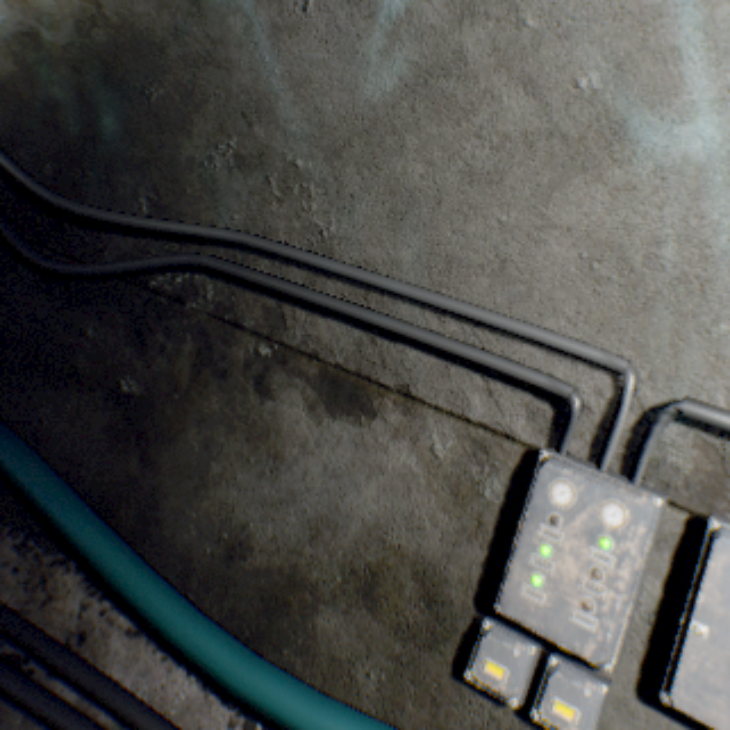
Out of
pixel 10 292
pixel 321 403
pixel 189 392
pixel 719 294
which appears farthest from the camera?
pixel 10 292

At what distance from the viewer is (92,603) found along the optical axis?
2537 mm

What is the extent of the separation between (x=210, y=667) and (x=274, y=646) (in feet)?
0.60

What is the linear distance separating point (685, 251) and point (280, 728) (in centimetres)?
157

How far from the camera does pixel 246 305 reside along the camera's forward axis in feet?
7.72

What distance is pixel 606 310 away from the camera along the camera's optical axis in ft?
5.79

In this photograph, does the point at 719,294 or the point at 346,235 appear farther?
the point at 346,235

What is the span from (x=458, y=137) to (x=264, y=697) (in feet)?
5.00

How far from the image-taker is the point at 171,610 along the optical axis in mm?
2241

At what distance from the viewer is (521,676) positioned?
1.84 metres

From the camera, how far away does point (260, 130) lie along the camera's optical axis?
7.13 feet

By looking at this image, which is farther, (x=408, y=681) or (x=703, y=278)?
(x=408, y=681)

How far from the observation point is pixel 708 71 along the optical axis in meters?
1.42

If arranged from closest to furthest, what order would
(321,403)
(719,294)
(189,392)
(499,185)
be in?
(719,294) < (499,185) < (321,403) < (189,392)

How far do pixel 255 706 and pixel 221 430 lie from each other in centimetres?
75

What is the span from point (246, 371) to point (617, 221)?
4.06ft

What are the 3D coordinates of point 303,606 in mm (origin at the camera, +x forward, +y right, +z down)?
(2217, -161, 652)

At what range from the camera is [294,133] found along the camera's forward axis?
2.11m

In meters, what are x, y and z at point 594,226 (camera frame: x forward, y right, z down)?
(1.72, 0.57, -0.35)

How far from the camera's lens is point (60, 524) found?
2.42 meters

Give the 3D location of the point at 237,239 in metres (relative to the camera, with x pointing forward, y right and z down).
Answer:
(2.23, -0.38, -0.40)

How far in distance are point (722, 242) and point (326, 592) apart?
1.42 m

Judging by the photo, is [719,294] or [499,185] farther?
[499,185]
